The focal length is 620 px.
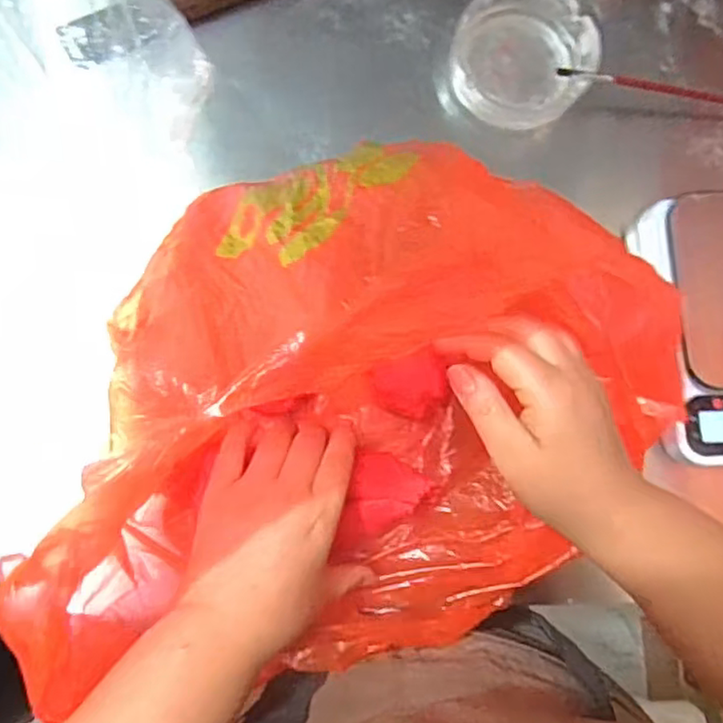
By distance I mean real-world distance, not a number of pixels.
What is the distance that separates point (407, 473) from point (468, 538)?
2.43 inches

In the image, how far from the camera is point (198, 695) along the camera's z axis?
287 millimetres

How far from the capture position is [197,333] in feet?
0.956

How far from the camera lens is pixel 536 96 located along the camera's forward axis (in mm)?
483

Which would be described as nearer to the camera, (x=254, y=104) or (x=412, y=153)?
(x=412, y=153)

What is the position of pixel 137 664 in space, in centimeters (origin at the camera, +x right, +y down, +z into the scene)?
(-10.5, 14.1, 28.7)

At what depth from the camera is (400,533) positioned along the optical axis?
0.428 metres

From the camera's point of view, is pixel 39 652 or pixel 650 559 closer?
pixel 39 652

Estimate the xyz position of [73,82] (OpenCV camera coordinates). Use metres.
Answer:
(-0.223, -0.216, 0.461)

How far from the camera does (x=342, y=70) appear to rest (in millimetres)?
485

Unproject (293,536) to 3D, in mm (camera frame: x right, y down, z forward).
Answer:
(-38, 94, 339)

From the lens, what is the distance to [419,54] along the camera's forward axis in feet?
1.599

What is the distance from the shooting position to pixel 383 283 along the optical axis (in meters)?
0.250

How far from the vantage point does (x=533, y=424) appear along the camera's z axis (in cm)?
32.3

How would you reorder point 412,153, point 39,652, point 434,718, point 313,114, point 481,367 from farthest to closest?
point 313,114, point 481,367, point 412,153, point 39,652, point 434,718

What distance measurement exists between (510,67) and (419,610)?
40.3 cm

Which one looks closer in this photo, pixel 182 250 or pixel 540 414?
pixel 540 414

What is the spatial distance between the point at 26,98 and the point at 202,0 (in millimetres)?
154

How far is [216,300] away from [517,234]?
0.481 feet

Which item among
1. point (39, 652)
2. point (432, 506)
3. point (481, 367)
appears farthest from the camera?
point (432, 506)

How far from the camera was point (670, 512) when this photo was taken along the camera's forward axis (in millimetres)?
324

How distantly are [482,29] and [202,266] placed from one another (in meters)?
0.311

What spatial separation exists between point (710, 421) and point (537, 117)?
0.832ft
